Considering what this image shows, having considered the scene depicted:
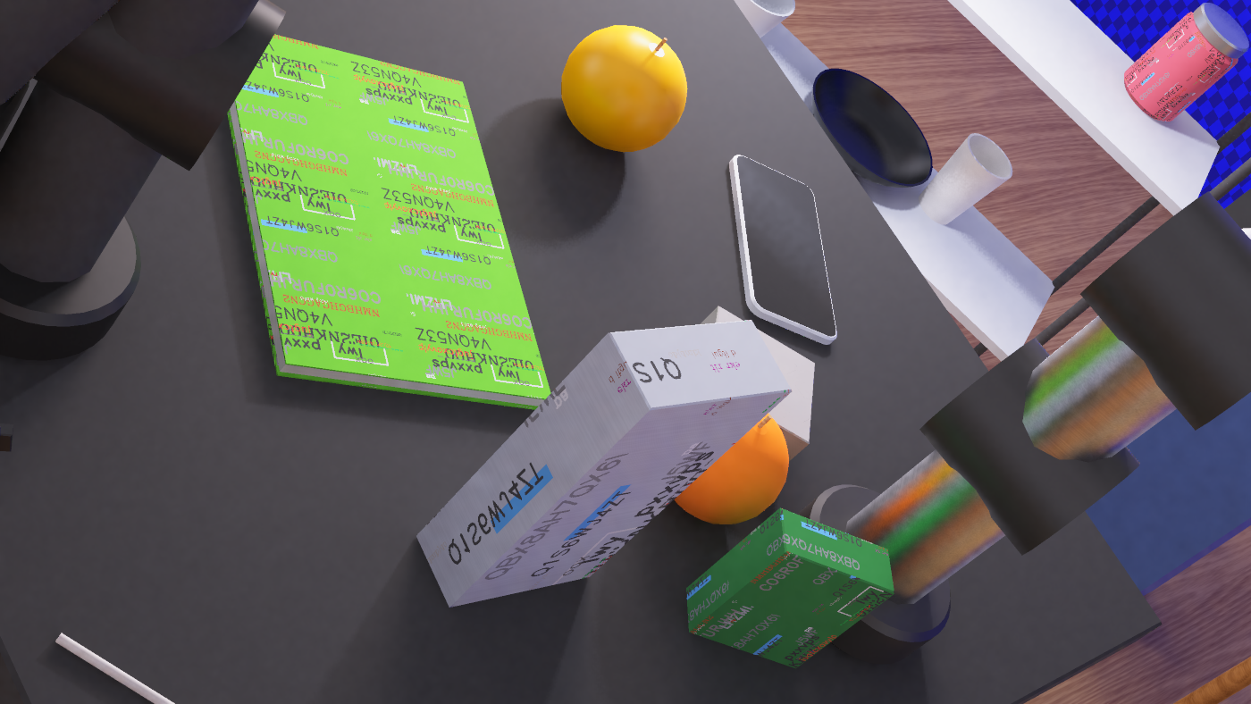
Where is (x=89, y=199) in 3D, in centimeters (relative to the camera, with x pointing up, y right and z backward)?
(6.6, -23.1, -78.3)

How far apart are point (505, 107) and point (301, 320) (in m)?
0.28

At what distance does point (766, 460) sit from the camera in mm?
993

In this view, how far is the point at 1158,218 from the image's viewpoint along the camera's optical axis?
12.205ft

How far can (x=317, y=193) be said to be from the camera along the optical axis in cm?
99.4

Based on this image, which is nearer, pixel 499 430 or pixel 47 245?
pixel 47 245

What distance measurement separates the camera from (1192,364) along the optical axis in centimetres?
85.6

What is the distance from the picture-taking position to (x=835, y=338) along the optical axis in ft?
3.95

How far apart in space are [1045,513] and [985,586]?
0.726 feet

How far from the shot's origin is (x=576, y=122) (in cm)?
116.3

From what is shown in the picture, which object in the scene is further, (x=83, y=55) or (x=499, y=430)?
(x=499, y=430)

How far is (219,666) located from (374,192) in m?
0.32

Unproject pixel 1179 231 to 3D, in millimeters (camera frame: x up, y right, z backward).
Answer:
(56, 261, -855)

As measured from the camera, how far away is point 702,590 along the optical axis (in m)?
0.98

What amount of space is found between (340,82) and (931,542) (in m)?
0.43

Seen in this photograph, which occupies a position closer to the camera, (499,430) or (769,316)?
(499,430)

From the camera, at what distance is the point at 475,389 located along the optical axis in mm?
975
